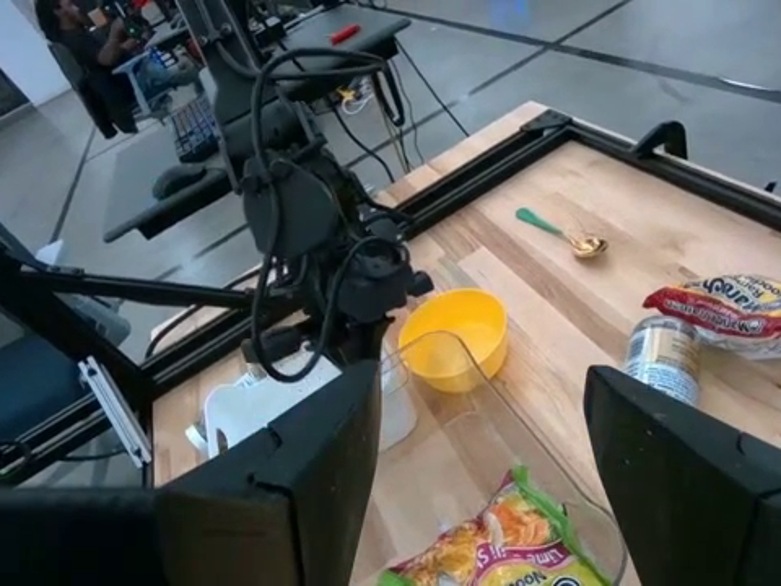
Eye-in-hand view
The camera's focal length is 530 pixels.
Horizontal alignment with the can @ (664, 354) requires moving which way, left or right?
right
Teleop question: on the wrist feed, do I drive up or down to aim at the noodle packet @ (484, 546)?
down
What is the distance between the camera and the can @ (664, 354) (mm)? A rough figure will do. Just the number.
430
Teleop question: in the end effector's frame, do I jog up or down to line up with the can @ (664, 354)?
down
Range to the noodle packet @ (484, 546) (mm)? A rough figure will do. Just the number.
375
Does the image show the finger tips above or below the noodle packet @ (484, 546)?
above
